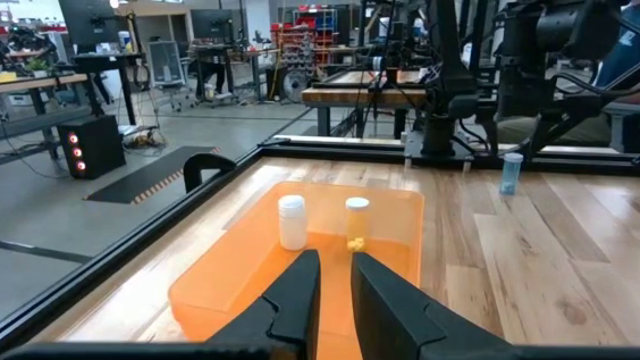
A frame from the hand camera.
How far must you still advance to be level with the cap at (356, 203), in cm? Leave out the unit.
30.8
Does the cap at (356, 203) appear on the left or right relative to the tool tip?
right
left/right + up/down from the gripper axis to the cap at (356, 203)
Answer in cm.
4.8 to the right; 8.6 down
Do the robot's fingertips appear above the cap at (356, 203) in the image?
no
